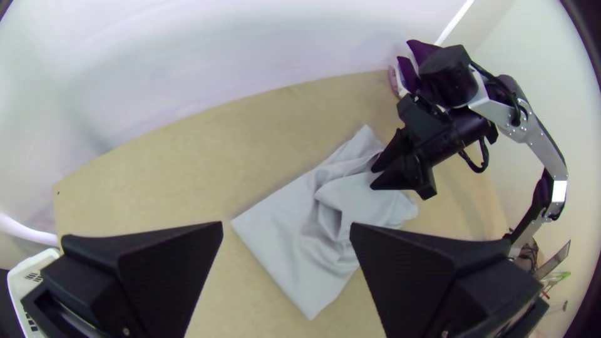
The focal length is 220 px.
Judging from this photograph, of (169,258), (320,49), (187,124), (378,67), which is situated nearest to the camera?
(169,258)

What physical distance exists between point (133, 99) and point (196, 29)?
0.201 metres

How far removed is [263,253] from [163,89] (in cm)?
39.1

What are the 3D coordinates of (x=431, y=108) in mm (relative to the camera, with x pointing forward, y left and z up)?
(220, -184, 82)

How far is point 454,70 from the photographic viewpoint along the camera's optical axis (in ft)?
0.568

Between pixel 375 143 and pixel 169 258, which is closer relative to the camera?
pixel 169 258

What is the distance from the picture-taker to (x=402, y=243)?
6.6 centimetres

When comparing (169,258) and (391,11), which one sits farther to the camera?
(391,11)

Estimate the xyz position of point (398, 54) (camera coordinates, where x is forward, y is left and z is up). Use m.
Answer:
(0.685, -0.454, 0.478)

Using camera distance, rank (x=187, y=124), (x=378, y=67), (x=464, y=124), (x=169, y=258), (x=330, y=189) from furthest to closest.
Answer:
(x=378, y=67) > (x=187, y=124) > (x=330, y=189) > (x=464, y=124) > (x=169, y=258)

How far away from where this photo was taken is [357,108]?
0.483 metres

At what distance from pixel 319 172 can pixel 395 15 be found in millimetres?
588

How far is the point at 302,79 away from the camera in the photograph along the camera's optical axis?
59.8 cm

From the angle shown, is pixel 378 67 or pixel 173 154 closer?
pixel 173 154

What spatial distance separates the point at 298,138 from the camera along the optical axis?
419 millimetres

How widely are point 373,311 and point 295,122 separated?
1.323 ft

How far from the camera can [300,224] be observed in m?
0.343

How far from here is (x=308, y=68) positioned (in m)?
0.568

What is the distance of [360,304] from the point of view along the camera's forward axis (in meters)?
0.317

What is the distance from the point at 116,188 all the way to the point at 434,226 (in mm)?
676

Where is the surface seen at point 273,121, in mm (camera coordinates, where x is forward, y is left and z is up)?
(423, 24, 102)

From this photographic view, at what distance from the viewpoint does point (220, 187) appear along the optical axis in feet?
1.162

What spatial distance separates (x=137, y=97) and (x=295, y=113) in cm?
34.8
